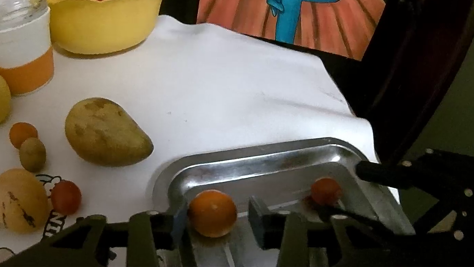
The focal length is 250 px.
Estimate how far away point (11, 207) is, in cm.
12.0
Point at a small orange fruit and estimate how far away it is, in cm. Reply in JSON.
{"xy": [213, 213], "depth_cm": 16.0}
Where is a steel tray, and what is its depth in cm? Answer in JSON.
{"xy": [260, 158], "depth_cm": 21.6}
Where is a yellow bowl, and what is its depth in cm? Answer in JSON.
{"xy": [106, 19], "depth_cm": 26.8}
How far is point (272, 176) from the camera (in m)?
0.217
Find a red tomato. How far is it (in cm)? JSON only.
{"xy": [66, 196], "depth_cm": 15.2}
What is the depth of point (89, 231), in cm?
8.3
